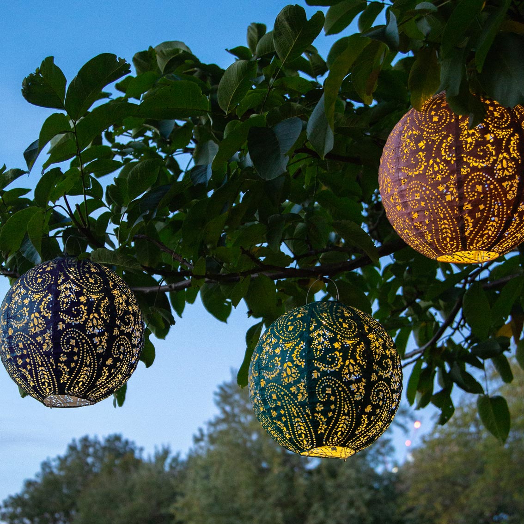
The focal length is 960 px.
<question>how wide would u say the glowing lantern @ (325, 380) is
Report lengths in m. Leave out the unit.</question>
<answer>0.28</answer>
<question>Could you tell me the width of the wire hanging loop @ (324, 281)? Report lengths in m. Leave out the unit.</question>
<answer>0.06</answer>
<question>Before I do anything, I need to know how wide the tree branch @ (280, 272) is. Report lengths in m. Leave out the unit.</question>
<answer>0.02</answer>
